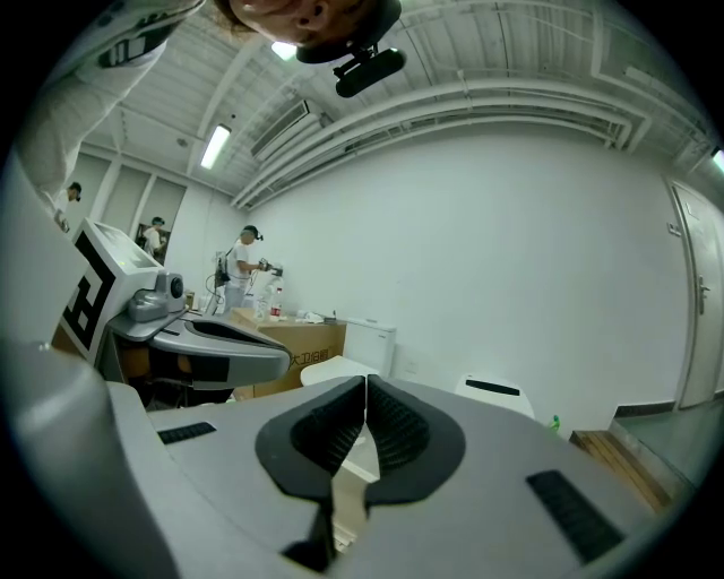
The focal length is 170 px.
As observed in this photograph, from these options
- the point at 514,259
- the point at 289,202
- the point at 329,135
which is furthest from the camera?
the point at 289,202

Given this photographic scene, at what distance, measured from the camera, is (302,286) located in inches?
75.56

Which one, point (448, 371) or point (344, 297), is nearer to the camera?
point (448, 371)

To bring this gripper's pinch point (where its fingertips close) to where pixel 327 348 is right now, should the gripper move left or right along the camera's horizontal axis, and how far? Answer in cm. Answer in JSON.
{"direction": "left", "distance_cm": 30.2}

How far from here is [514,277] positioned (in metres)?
0.945

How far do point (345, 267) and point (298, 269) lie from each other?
28.58 inches

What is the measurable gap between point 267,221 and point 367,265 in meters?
2.298

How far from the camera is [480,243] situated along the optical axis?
108.9 centimetres

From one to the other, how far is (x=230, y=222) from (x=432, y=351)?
178.52 inches

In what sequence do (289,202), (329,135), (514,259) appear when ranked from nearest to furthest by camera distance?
(514,259), (329,135), (289,202)

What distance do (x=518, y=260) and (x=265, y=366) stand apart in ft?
4.659

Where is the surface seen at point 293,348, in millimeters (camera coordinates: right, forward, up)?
(-472, 1023, -374)

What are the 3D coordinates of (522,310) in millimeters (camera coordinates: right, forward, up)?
(1023, 893, -127)

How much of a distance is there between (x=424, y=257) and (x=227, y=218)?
4.217 m

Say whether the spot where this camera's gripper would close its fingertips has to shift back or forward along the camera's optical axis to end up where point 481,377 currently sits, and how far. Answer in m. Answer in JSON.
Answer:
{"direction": "forward", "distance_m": 0.723}

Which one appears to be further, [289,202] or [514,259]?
[289,202]

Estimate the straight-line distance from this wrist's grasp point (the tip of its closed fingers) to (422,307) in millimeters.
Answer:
1217

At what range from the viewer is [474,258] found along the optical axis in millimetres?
1101

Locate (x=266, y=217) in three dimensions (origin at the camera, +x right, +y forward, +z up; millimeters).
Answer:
(-1812, 2693, 1330)

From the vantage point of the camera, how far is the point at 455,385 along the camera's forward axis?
1033 mm

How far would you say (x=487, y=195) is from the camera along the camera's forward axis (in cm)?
108.5

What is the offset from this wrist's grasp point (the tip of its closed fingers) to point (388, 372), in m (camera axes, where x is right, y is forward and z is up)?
(0.166, 1.063, -0.541)

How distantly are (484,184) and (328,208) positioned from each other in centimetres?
162.9

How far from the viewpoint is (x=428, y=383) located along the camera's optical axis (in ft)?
3.694

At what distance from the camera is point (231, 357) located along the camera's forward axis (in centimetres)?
7.7

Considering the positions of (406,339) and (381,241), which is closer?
(406,339)

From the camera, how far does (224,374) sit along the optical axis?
7.3 cm
